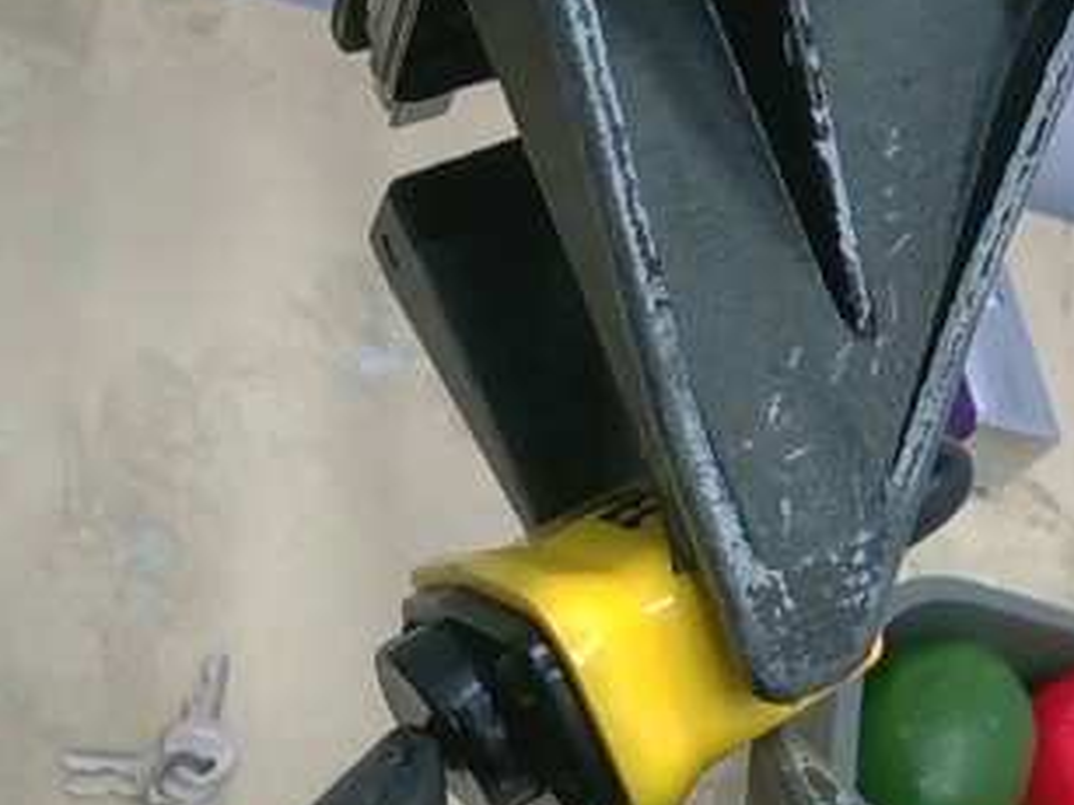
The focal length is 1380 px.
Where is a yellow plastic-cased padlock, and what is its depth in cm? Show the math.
Position in the image: (659, 677)
Endpoints: (533, 539), (716, 760)
Apparent span = sqrt((716 - 533)^2 + (760 - 539)^2) = 287 px
Actual span ≈ 2.8 cm
Depth = focal length * actual span / apparent span = 1380 * 2.8 / 287 = 13.5 cm
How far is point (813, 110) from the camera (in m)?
0.126
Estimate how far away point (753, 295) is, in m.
0.129
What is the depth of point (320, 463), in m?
0.422
